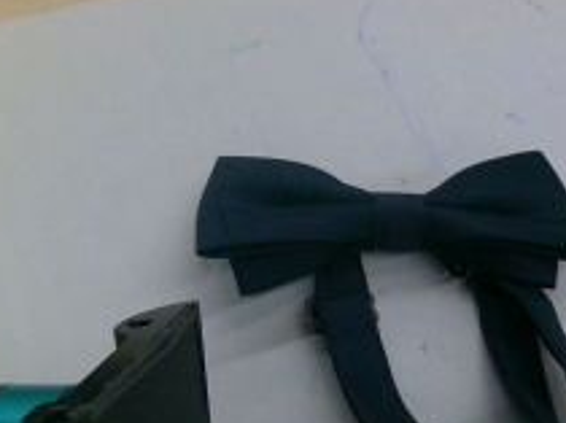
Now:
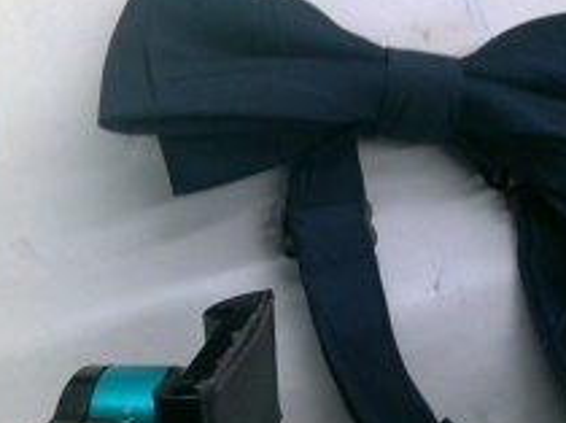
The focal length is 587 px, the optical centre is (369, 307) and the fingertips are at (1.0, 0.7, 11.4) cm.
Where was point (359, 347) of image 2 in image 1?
[368, 389]
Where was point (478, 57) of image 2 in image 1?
[435, 192]
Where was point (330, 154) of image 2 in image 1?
[342, 263]
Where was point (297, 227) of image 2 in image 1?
[322, 312]
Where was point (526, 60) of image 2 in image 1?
[469, 191]
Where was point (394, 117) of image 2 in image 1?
[382, 235]
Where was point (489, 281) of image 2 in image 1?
[461, 341]
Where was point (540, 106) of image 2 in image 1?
[479, 219]
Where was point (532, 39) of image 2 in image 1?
[473, 177]
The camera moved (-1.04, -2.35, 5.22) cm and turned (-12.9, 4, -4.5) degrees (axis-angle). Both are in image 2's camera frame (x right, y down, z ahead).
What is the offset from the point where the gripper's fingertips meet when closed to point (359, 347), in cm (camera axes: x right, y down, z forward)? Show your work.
Same point in image 1: (368, 389)
Lens distortion: small
With the camera's turn undone = (368, 389) rotated by (12.9, -4, 4.5) degrees = (326, 254)
Parallax in y = 254 − 347 = -93 px
Pixels from centre = 254 − 307 = -53 px
Depth = (focal length × move down − pixels from centre × move ahead) ÷ parallax = (587 × (-2.35) − (-53) × 5.22) ÷ (-93) = (-1379.45 − (-276.66)) ÷ (-93) = -1102.79 ÷ (-93) = 11.9 cm
Right of the camera = (x − centre x) × depth ÷ focal length = (359 − 369) × 11.9 ÷ 587 = -0.2 cm
Down from the camera = (y − centre y) × depth ÷ focal length = (347 − 307) × 11.9 ÷ 587 = 0.8 cm
Offset = (right, down, depth) − fingertips = (-0.2, 0.8, 11.9) − (1.0, 0.7, 11.4) = (-1.2, 0.1, 0.5) cm
Between the fingers? yes
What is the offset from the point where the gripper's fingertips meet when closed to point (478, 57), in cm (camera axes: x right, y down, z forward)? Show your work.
Same point in image 1: (435, 192)
Lens distortion: small
With the camera's turn undone = (435, 192) rotated by (12.9, -4, 4.5) degrees = (412, 52)
Parallax in x = 412 − 478 = -66 px
Pixels from centre = 412 − 369 = 43 px
Depth = (focal length × move right − pixels from centre × move ahead) ÷ parallax = (587 × (-1.04) − 43 × 5.22) ÷ (-66) = (-610.48 − 224.46) ÷ (-66) = -834.94 ÷ (-66) = 12.7 cm
Right of the camera = (x − centre x) × depth ÷ focal length = (478 − 369) × 12.7 ÷ 587 = 2.4 cm
Down from the camera = (y − centre y) × depth ÷ focal length = (57 − 307) × 12.7 ÷ 587 = -5.4 cm
Offset = (right, down, depth) − fingertips = (2.4, -5.4, 12.7) − (1.0, 0.7, 11.4) = (1.4, -6.1, 1.3) cm
Between the fingers? no
